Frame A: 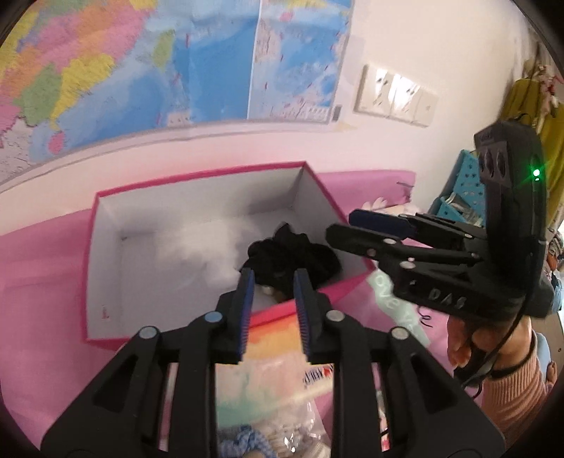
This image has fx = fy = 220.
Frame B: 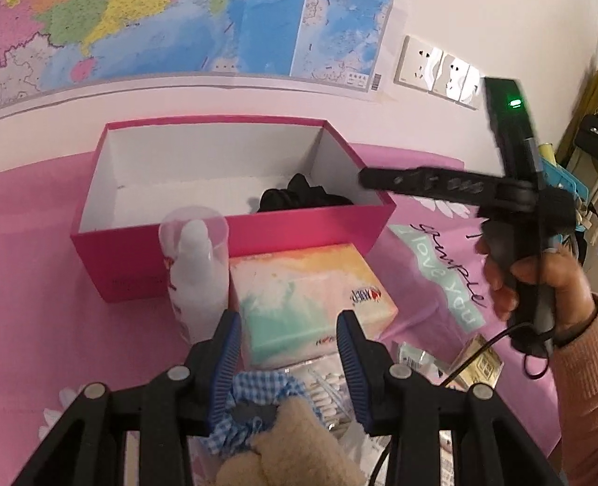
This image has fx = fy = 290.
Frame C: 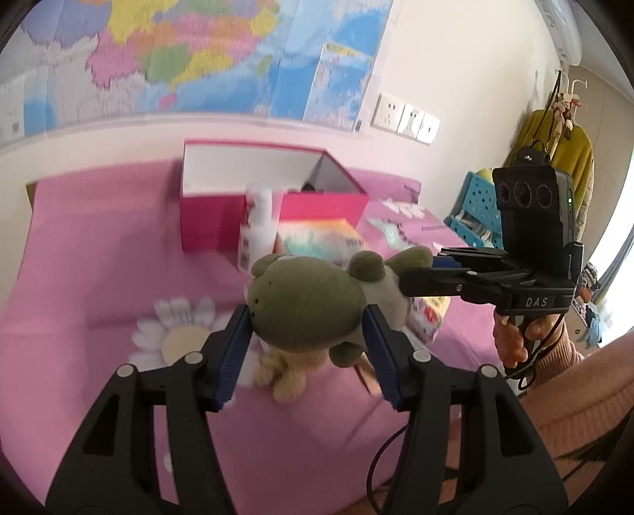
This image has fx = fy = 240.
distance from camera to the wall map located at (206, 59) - 11.8 inches
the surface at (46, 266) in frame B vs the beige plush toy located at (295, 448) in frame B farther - the surface at (46, 266) in frame B
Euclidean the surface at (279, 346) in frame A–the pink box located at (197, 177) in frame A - 8.0 inches
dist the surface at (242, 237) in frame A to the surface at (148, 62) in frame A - 10.3 inches
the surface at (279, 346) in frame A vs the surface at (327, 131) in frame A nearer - the surface at (279, 346) in frame A
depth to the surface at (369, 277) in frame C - 5.0 inches
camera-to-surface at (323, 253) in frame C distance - 11.6 inches
